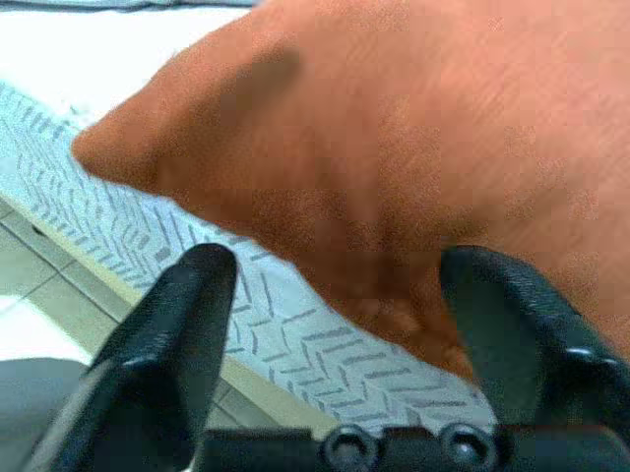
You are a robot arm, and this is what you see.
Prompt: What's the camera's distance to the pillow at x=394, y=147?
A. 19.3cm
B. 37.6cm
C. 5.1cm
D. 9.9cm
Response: D.

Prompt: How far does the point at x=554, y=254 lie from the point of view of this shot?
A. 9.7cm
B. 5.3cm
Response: A.

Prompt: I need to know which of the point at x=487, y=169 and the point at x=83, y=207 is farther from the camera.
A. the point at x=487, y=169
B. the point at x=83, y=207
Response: B.

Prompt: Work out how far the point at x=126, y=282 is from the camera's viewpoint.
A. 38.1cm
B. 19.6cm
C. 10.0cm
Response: A.

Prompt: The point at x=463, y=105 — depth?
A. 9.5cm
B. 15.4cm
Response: A.

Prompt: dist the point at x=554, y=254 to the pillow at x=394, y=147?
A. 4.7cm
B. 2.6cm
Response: A.

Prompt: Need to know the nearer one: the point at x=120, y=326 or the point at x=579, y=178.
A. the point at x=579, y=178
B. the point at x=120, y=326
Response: B.

